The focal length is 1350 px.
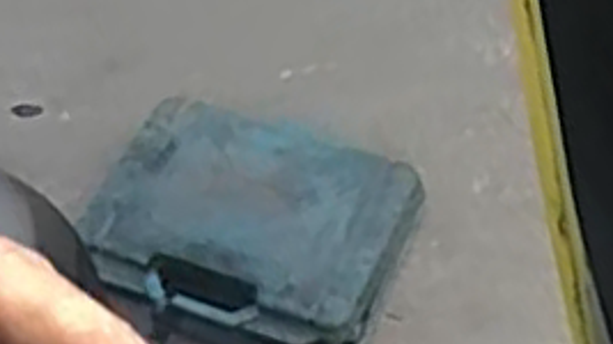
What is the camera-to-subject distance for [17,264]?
0.817 ft

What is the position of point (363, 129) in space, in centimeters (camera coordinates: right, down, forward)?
(5.0, -3.7, 117.5)

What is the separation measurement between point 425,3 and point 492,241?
0.28 m

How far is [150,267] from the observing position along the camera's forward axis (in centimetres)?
105.3

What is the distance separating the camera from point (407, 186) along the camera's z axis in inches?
42.29

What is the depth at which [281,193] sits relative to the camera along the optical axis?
1065mm

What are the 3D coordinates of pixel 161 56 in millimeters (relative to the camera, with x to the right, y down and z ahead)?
(-141, -113, 1319)

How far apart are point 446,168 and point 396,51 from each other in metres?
0.14

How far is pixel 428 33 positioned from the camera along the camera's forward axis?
49.09 inches

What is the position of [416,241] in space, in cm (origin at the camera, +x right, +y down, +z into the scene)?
(9.0, 5.7, 110.4)

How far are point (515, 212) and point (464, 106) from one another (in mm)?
114

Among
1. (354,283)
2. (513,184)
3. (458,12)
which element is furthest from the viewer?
(458,12)

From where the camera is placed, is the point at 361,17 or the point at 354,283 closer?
the point at 354,283

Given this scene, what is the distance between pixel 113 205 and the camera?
109.2cm

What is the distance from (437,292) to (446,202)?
0.09m

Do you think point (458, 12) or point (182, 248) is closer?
point (182, 248)

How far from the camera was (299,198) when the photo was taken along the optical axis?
3.484 feet

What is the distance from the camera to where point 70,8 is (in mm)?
1363

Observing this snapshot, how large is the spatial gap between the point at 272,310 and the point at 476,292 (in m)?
0.18

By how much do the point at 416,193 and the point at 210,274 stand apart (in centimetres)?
17.7

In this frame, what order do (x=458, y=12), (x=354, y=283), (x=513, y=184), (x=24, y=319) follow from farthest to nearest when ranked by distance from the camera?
(x=458, y=12) → (x=513, y=184) → (x=354, y=283) → (x=24, y=319)

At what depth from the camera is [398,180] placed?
1.07 meters

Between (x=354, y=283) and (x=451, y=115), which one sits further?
(x=451, y=115)
